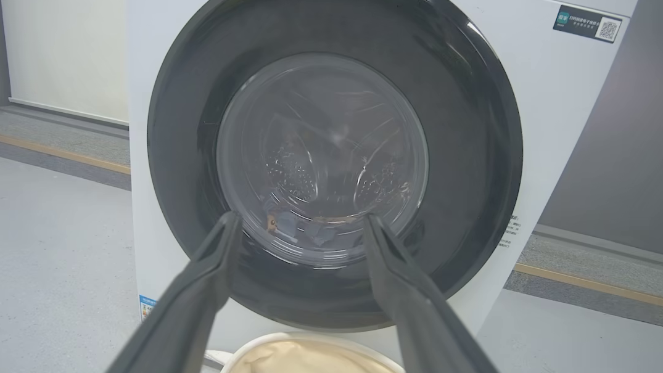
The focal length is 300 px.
> What is the distance between the camera and the door near 475,158 (meters)?
0.358 m
> I'd like to know how much farther the spot at 27,68 is than the spot at 57,346 from where the camera is. Use meters.
0.745 m
> need distance the spot at 516,246 to the door near 475,158
Use meters.
0.155 m
> What's the length of the vector from the spot at 423,121 to the spot at 473,77 (meters)?
0.072 m
> Report the depth difference of the spot at 615,362 with respect to the spot at 280,180. Use meters.
0.407 m
> I want to know how far the spot at 516,246 is from the camera. Use meters.
0.420 m
> Quick check: how far is the spot at 27,68 from the spot at 615,362 (meters)?
2.588 m
